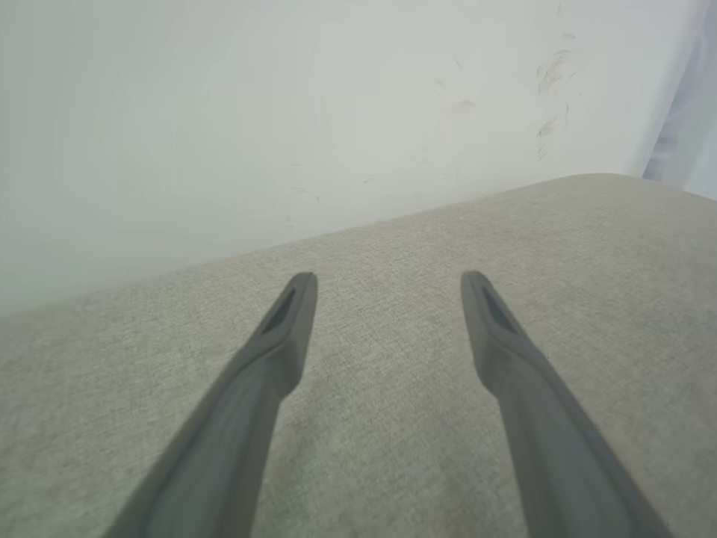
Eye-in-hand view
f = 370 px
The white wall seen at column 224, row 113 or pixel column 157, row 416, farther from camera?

the white wall seen at column 224, row 113

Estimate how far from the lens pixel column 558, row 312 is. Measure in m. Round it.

around 0.19 m

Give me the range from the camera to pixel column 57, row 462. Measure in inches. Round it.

around 5 in

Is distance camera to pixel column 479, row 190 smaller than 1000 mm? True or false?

true

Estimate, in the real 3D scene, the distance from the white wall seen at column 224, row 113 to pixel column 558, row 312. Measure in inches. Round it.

around 14 in

